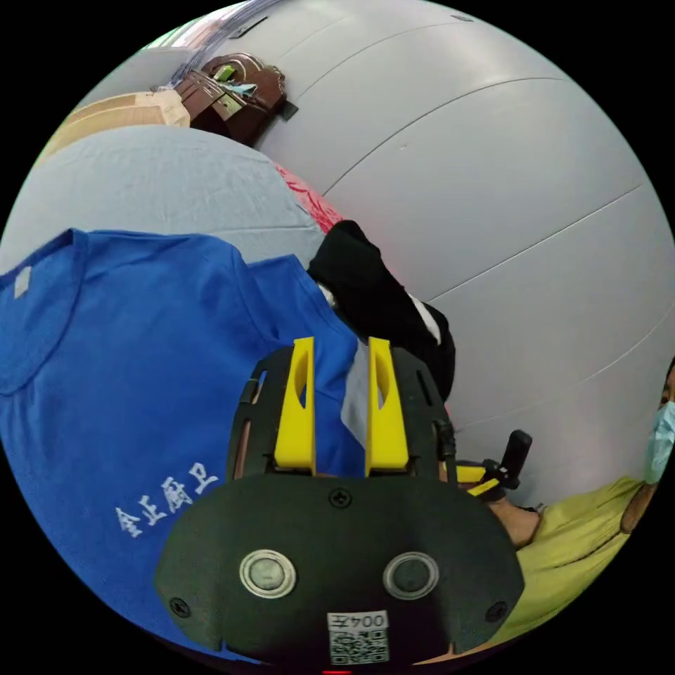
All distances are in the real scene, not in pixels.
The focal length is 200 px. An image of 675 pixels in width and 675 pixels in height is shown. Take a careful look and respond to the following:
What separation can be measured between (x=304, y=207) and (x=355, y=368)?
39.3 centimetres

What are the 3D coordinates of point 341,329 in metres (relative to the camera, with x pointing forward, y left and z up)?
(0.259, -0.001, 0.021)

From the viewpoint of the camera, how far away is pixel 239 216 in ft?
0.804

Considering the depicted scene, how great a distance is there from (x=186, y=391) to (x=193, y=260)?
0.140 metres

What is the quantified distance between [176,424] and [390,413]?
16.0 centimetres

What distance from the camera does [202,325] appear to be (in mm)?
160

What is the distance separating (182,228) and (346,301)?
0.251 meters

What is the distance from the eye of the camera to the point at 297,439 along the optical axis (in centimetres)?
6.7

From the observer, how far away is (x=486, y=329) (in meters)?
0.542

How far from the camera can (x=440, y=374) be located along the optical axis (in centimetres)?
37.1

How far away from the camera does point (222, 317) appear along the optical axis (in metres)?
0.173

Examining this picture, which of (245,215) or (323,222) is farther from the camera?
(323,222)

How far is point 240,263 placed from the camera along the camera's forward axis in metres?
0.193

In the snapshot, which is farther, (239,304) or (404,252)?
(404,252)

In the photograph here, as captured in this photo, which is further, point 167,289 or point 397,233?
point 397,233

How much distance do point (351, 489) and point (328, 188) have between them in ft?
2.750

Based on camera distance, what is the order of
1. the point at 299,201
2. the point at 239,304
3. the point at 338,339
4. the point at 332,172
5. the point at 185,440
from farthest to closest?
the point at 332,172 > the point at 299,201 > the point at 338,339 > the point at 239,304 > the point at 185,440

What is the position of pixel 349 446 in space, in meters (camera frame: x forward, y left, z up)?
(0.225, -0.012, -0.124)

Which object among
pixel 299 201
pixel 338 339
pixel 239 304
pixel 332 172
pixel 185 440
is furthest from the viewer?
pixel 332 172

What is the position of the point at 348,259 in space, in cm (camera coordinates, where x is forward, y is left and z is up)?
(28.4, -1.2, 13.0)

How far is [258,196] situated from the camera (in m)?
0.293

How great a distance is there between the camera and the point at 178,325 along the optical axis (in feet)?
0.473

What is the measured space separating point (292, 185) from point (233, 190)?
0.221 m
